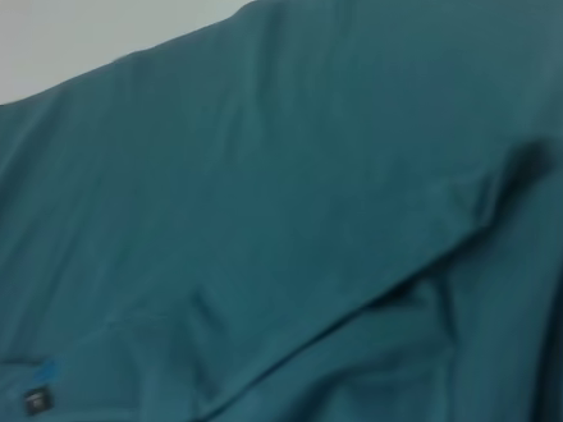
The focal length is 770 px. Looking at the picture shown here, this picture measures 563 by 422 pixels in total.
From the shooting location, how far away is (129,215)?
519 mm

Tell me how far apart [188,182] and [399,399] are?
0.750ft

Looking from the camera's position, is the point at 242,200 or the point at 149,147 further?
the point at 149,147

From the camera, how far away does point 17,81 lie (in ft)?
2.468

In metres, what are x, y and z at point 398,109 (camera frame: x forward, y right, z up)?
(0.432, 0.065, 0.057)

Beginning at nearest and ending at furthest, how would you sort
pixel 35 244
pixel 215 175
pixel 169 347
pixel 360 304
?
pixel 360 304 → pixel 169 347 → pixel 215 175 → pixel 35 244

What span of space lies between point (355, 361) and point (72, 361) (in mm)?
194

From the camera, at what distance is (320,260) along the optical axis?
15.73 inches

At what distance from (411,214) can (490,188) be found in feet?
0.140

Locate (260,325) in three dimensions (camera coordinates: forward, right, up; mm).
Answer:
(396, -11, -59)

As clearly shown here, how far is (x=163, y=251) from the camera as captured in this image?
477 mm

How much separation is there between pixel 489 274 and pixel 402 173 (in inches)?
3.43

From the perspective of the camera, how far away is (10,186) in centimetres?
63.3

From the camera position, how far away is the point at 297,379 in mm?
363

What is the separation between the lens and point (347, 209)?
409mm

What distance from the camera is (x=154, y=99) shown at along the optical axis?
58.7 cm

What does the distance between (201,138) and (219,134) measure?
0.015m

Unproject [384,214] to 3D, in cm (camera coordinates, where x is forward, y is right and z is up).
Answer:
(39.2, 5.2, -0.2)

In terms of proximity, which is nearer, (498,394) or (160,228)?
(498,394)

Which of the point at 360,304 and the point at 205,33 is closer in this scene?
the point at 360,304

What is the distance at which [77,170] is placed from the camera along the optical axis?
1.936ft

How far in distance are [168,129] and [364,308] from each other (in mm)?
245

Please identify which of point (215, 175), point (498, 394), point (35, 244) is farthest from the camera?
point (35, 244)
